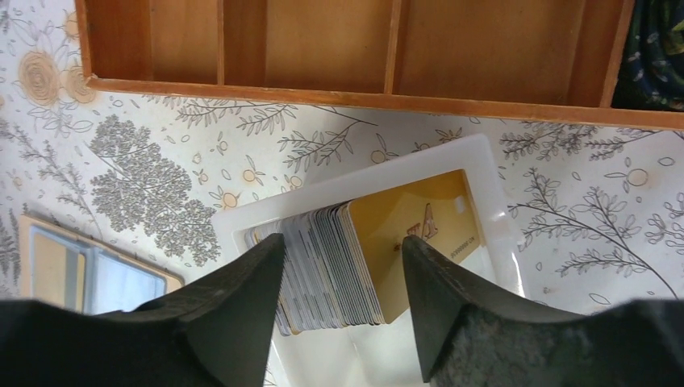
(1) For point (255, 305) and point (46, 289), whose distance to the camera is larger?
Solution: point (46, 289)
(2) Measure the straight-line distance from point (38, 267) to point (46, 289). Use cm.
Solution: 2.0
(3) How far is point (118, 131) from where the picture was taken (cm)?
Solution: 25.4
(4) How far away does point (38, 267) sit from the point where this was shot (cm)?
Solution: 29.6
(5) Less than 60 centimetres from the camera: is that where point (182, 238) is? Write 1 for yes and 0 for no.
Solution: 1
